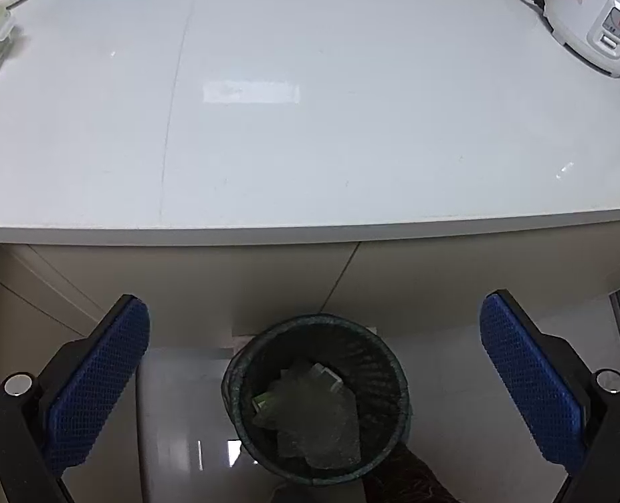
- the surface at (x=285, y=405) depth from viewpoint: 73.2 centimeters
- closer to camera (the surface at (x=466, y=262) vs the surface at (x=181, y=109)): The surface at (x=181, y=109)
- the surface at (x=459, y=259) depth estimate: 56.8 centimeters
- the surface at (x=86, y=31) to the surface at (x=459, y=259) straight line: 62.1 centimeters
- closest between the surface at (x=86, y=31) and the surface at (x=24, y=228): The surface at (x=24, y=228)
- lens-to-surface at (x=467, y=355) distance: 120.3 centimeters
